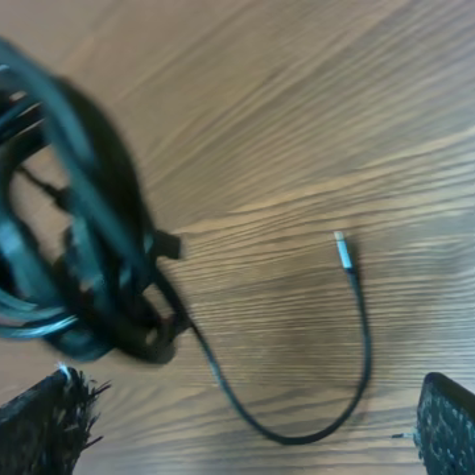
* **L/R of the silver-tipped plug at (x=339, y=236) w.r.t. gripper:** Right.
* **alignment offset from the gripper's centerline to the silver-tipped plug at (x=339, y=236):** Right 6.1 cm, then down 6.9 cm.
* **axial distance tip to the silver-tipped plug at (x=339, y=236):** 23.2 cm.
